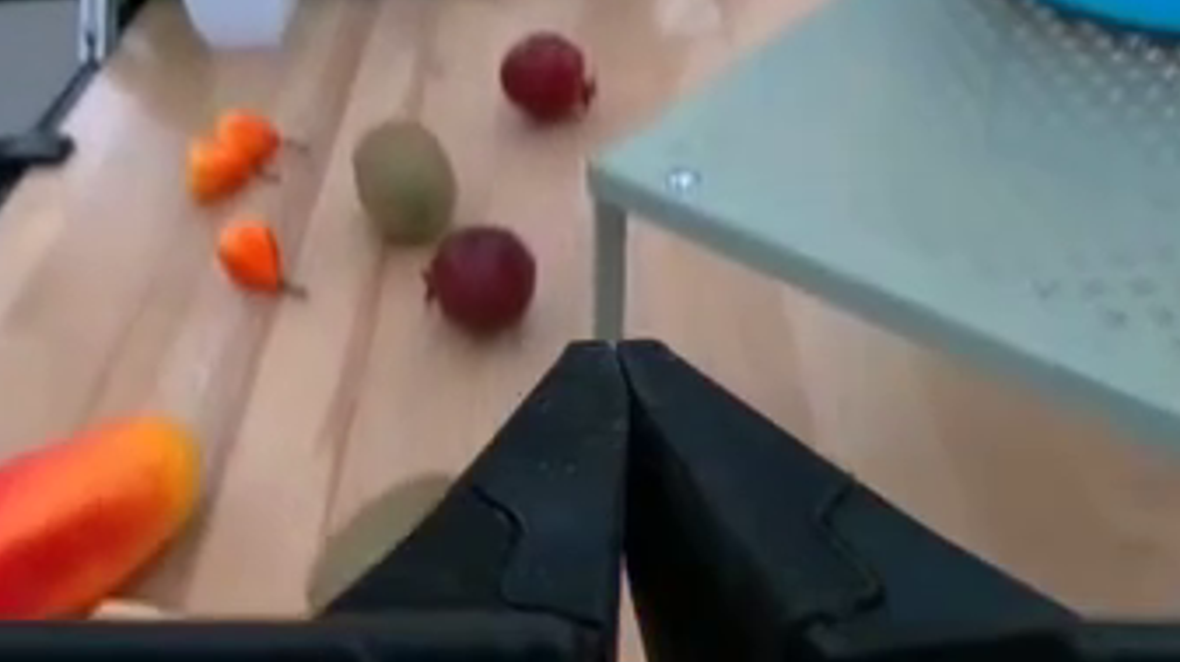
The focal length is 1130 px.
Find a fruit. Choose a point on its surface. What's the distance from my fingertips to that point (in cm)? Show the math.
Where the fingertips would meet: at (608, 386), depth ≈ 10.9 cm
Fruit: at (404, 173), depth ≈ 55.3 cm
Ahead = object depth - fingertip depth = 55.3 - 10.9 = 44.4 cm
Right of the fingertips ≈ -5.6 cm
Down from the fingertips ≈ -2.8 cm
Distance = √(ahead² + right² + down²) = √(44.4² + (-5.6)² + (-2.8)²) = 44.8 cm
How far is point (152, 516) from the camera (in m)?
0.403
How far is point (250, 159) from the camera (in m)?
0.632
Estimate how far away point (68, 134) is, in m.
0.698
